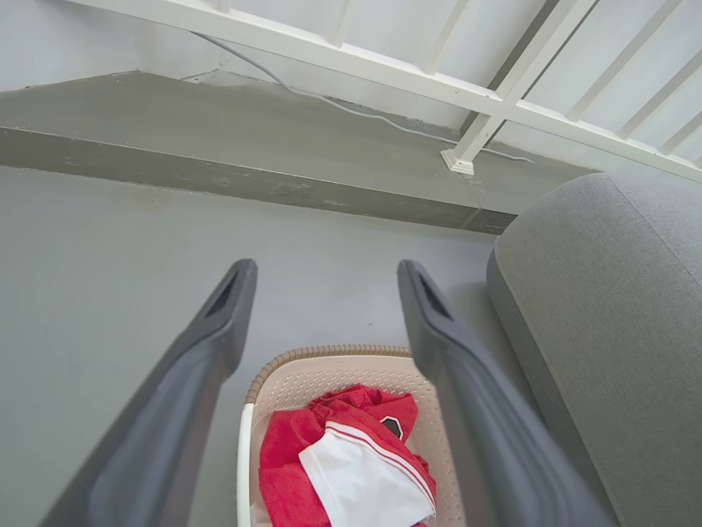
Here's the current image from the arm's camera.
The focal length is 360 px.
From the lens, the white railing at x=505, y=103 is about 0.762 m away.
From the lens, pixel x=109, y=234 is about 0.507 m away.
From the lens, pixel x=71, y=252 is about 0.468 m away.
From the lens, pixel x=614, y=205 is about 0.514 m away.
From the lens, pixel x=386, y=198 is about 0.732 m away.
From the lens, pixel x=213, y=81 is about 0.741 m away.
